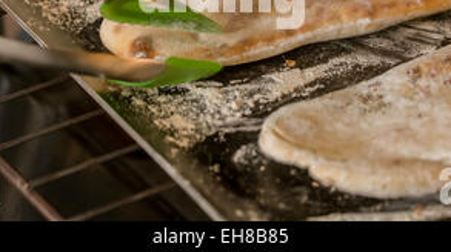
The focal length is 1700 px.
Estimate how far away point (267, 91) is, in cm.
114.1
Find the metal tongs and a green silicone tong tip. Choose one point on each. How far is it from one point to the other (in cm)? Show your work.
Metal tongs: pixel (65, 57), depth ≈ 103.1 cm
Green silicone tong tip: pixel (157, 17), depth ≈ 112.4 cm
Difference in the image plane ≈ 5.8 cm
Depth difference = 112.4 - 103.1 = 9.3 cm
Distance = sqrt(difference in the image plane^2 + depth difference^2) = sqrt(5.8^2 + 9.3^2) = 11.0 cm
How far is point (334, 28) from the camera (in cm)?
117.3
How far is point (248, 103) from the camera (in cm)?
112.8
